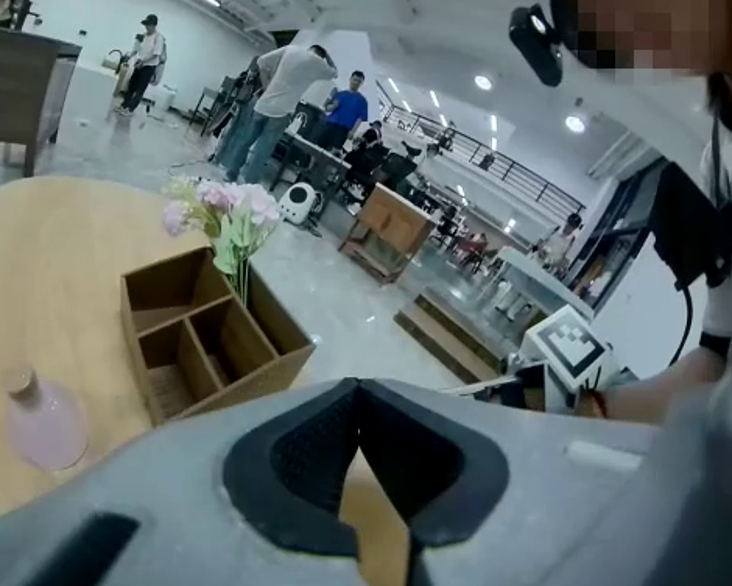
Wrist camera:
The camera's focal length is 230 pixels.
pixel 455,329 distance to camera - 186.6 centimeters.
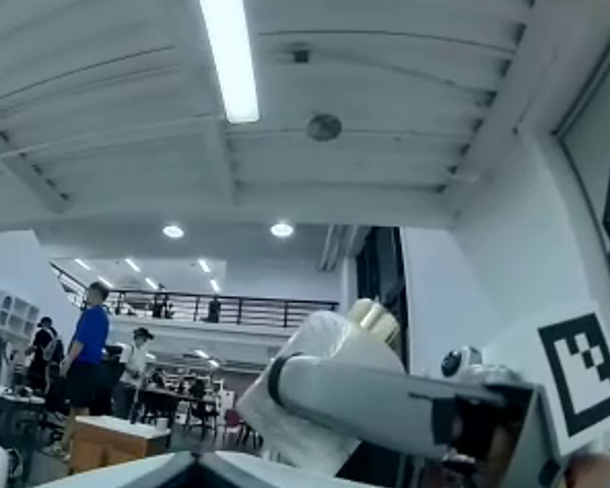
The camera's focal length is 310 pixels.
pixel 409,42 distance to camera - 171.2 centimeters.
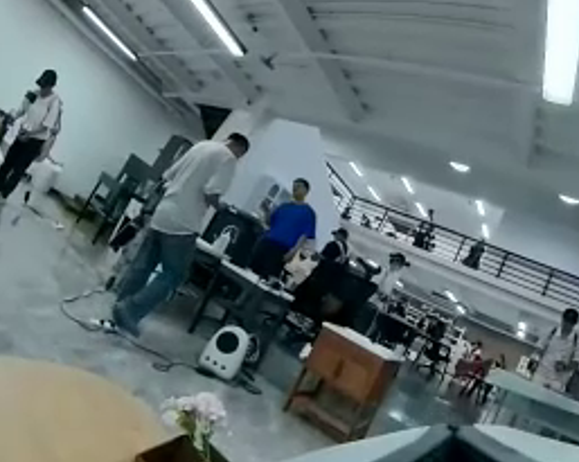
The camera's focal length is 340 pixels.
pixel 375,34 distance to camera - 249.4 centimeters.
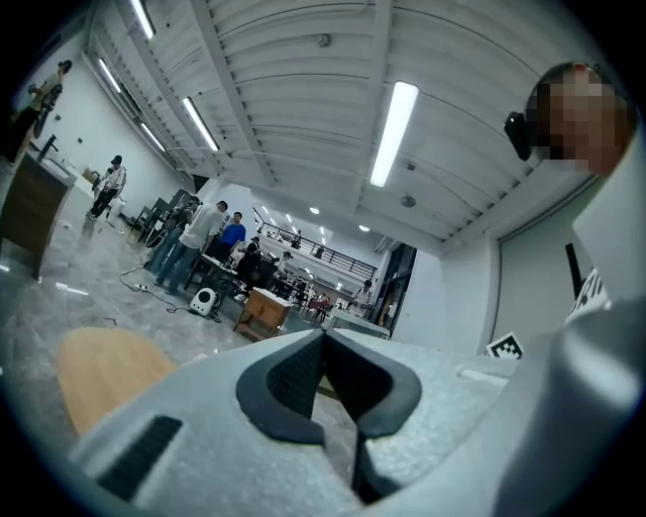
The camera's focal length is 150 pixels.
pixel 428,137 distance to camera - 116.5 centimeters.
